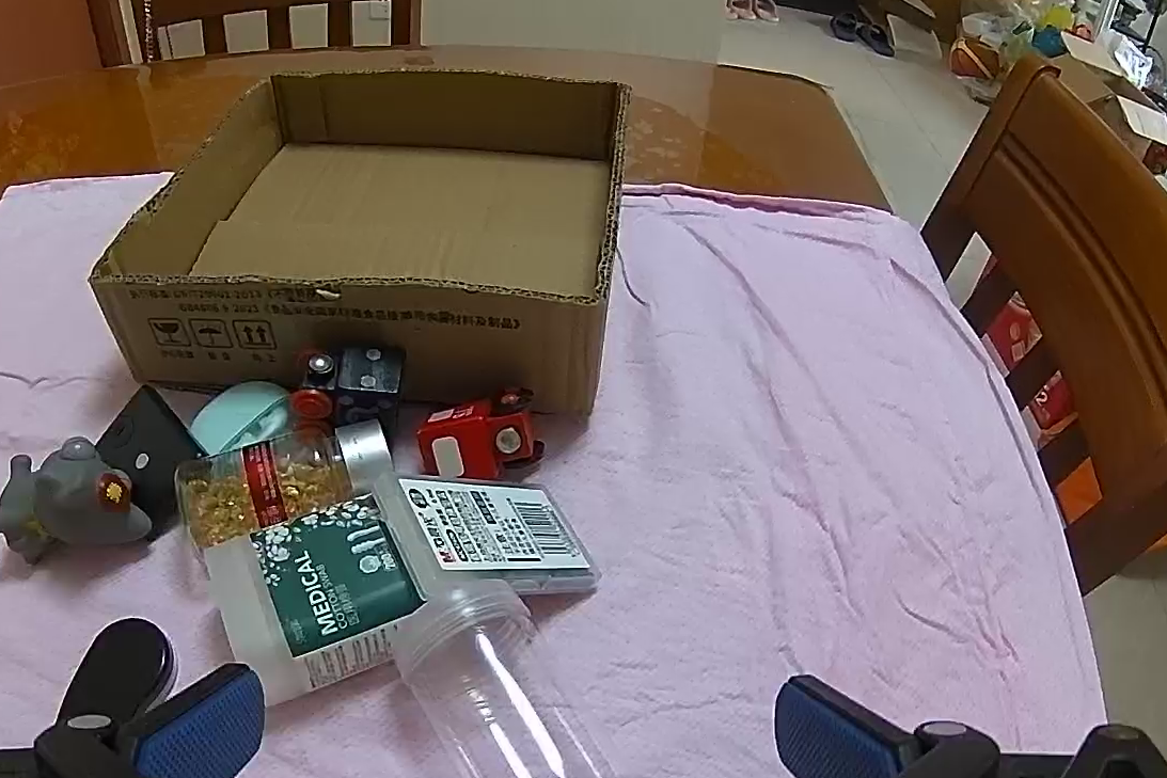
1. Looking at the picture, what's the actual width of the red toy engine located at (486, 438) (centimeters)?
Just about 3.3 cm.
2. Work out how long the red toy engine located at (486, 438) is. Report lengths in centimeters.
around 4.9 cm
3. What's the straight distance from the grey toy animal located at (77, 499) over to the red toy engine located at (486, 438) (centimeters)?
Roughly 17.8 cm.
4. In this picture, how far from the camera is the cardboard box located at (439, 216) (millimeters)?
The camera is 474 mm from the cardboard box located at (439, 216).
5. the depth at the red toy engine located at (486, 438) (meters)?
Looks like 0.332 m.
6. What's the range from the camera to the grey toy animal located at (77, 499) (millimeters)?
Close to 299 mm.
